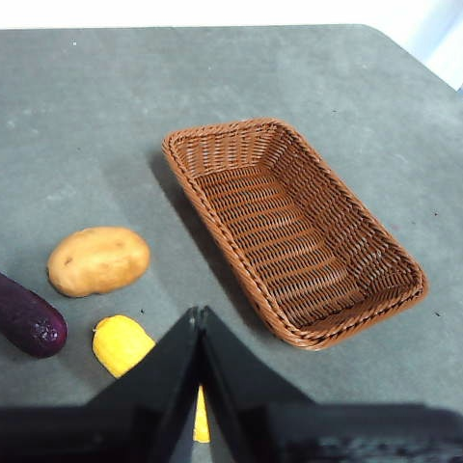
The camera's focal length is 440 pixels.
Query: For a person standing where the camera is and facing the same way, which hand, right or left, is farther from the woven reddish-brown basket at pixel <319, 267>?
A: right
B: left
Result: B
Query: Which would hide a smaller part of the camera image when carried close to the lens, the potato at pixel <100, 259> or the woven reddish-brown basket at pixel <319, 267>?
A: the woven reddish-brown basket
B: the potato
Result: B
